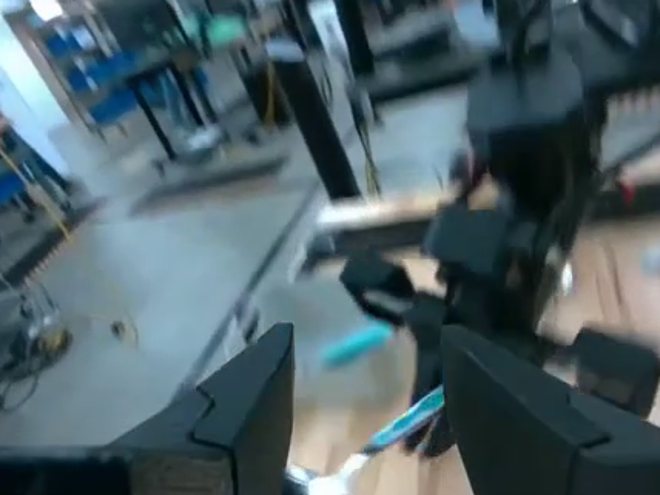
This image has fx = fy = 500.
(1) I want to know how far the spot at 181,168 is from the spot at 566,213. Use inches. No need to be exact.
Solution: 187 inches
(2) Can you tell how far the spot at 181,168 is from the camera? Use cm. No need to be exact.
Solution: 472 centimetres
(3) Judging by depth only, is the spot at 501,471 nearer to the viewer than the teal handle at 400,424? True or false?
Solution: true
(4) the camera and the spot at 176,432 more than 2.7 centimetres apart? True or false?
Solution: true
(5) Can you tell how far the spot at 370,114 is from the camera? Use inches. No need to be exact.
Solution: 44 inches
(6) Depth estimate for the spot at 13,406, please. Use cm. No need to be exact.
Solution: 237 centimetres
